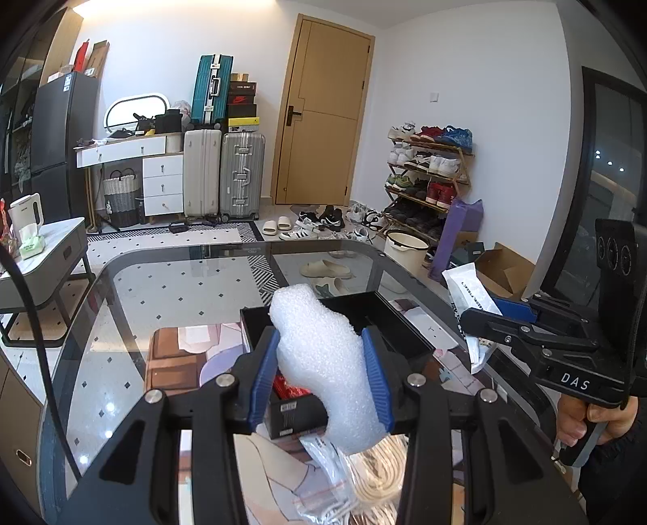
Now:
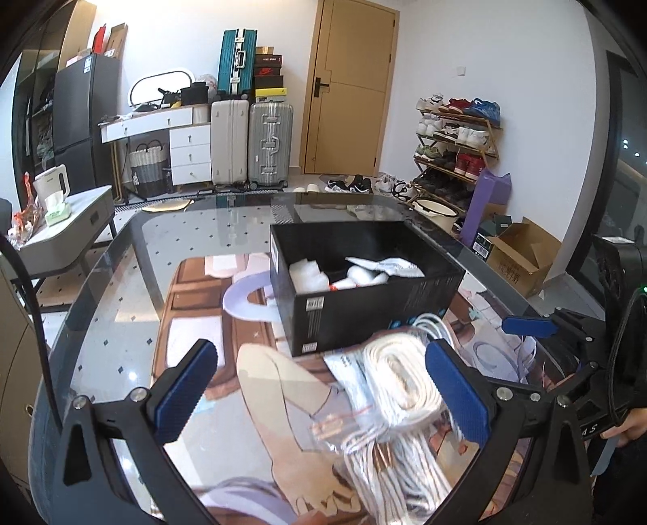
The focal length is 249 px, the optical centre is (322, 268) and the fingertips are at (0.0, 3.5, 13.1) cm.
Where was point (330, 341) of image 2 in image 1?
[304, 424]
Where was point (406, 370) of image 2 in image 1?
[377, 462]
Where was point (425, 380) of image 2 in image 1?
[394, 466]
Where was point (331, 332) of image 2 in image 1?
[305, 419]
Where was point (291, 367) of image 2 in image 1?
[271, 449]
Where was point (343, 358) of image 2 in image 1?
[318, 440]
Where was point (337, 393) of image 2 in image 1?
[314, 470]
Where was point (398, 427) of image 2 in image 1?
[371, 501]
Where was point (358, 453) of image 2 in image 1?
[336, 522]
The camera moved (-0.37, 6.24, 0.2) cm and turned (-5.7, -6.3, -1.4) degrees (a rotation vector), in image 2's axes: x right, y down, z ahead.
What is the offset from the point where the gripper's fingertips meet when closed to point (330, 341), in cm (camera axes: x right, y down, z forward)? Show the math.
Match in image 1: (304, 424)
Lens distortion: too large to triangulate
Estimated depth ≈ 21.1 cm
Right of the camera = (x - centre x) * depth / focal length = (330 - 322) * 21.1 / 249 = 0.7 cm
Down from the camera = (y - centre y) * depth / focal length = (341 - 268) * 21.1 / 249 = 6.2 cm
From the fingertips = (right, down, depth) - fingertips = (0.7, 6.2, 21.1) - (0.0, 3.5, 13.1) = (0.7, 2.7, 8.0) cm
Between the fingers? no
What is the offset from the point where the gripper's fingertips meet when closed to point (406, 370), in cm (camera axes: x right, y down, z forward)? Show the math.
Match in image 1: (377, 462)
Lens distortion: too large to triangulate
Estimated depth ≈ 16.2 cm
Right of the camera ≈ 6.0 cm
Down from the camera ≈ 7.4 cm
From the fingertips = (right, down, depth) - fingertips = (6.0, 7.4, 16.2) - (0.0, 3.5, 13.1) = (6.0, 3.9, 3.1) cm
Between the fingers? no
